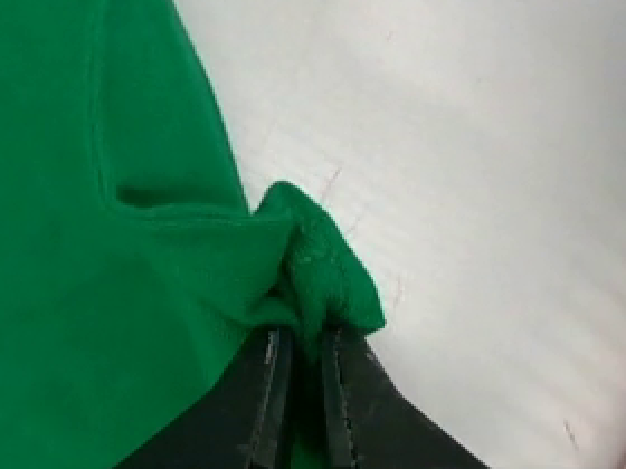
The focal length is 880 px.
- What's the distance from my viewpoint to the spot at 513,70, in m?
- Roughly 0.229 m
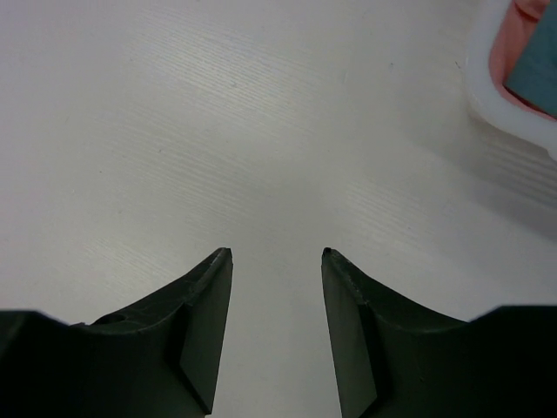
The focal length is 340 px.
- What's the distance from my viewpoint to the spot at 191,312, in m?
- Roughly 0.083 m
